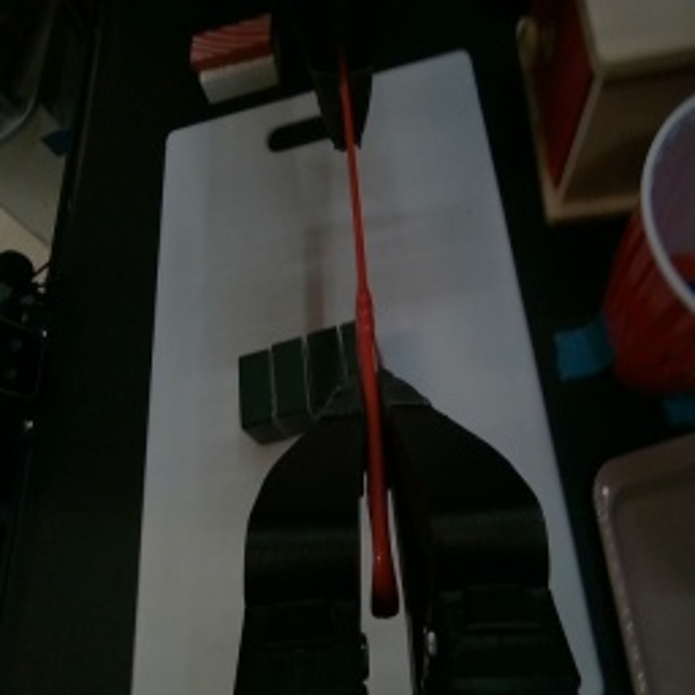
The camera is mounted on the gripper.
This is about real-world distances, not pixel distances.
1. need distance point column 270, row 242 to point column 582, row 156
It's about 22.6 cm.
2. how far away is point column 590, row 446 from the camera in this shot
Around 25.5 cm.
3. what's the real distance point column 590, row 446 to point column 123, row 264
I'd say 37.7 cm.
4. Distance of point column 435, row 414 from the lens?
The depth is 10.6 cm.
